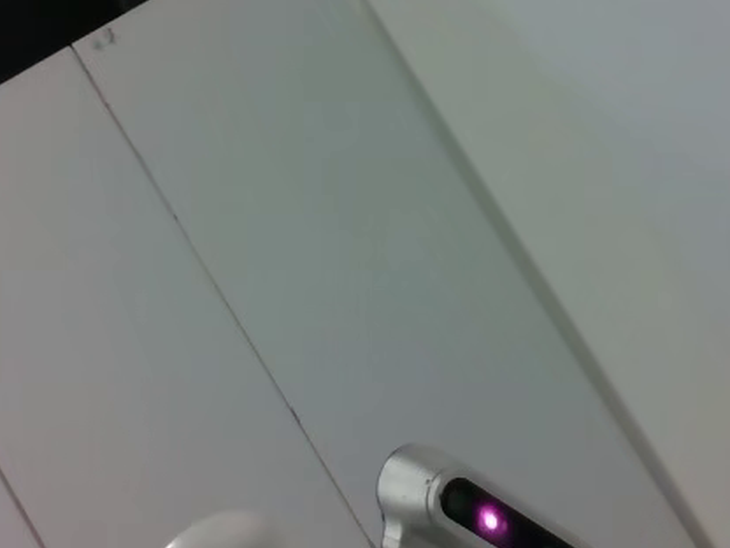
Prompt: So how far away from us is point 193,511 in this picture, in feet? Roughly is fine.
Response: 5

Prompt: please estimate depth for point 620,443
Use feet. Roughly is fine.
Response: 5

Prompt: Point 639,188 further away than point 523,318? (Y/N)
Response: N

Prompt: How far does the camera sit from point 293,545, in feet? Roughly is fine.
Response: 5

